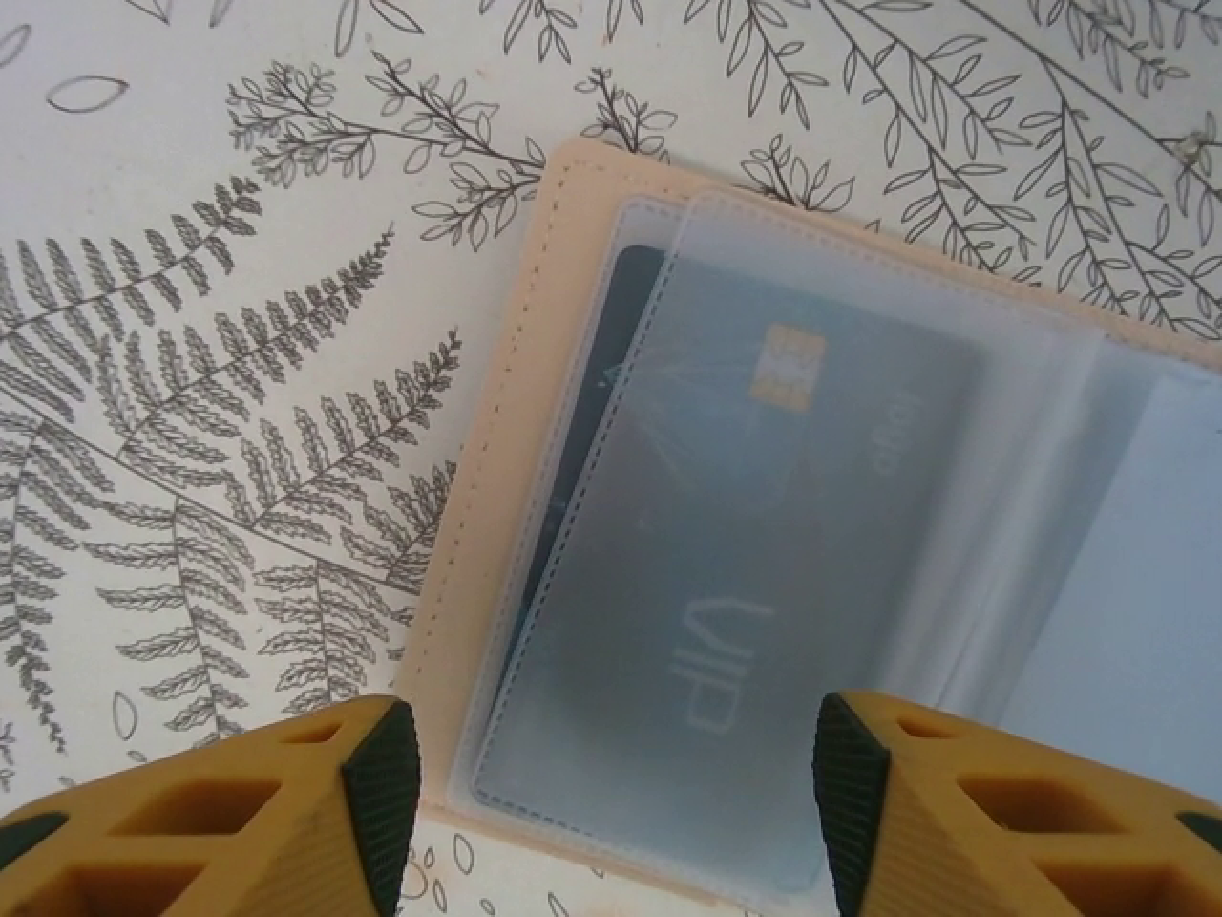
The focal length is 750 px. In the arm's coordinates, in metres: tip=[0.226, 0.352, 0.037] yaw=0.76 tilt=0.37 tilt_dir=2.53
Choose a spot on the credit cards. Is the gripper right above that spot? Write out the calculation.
Credit cards: pixel (764, 574)
Where the gripper would land: (627, 670)
Error right in the image ≈ 0.020 m
Error up in the image ≈ 0.015 m
Image right, in the arm's axes = (cos(yaw), sin(yaw)) = (cos(0.76), sin(0.76)) = (0.725, 0.689)
Image up, in the arm's axes = (-sin(yaw), cos(yaw)) = (-0.689, 0.725)
Move = error right × image right + error up × image up = 0.020 × (0.725, 0.689) + 0.015 × (-0.689, 0.725) = (0.004, 0.025) m
Target = tip + move = (0.226, 0.352) + (0.004, 0.025) = (0.230, 0.377) m
Distance to move = √(0.004² + 0.025²) = 0.025 m
Lined up (within 0.02 m)? 0.025 ≥ 0.02, so no
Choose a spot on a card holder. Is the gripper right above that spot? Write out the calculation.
Card holder: pixel (501, 451)
Where the gripper would land: (627, 670)
Error right in the image ≈ -0.019 m
Error up in the image ≈ 0.033 m
Image right, in the arm's axes = (cos(yaw), sin(yaw)) = (cos(0.76), sin(0.76)) = (0.725, 0.689)
Image up, in the arm's axes = (-sin(yaw), cos(yaw)) = (-0.689, 0.725)
Move = error right × image right + error up × image up = -0.019 × (0.725, 0.689) + 0.033 × (-0.689, 0.725) = (-0.037, 0.011) m
Target = tip + move = (0.226, 0.352) + (-0.037, 0.011) = (0.189, 0.363) m
Distance to move = √((-0.037)² + 0.011²) = 0.039 m
Lined up (within 0.02 m)? 0.039 ≥ 0.02, so no
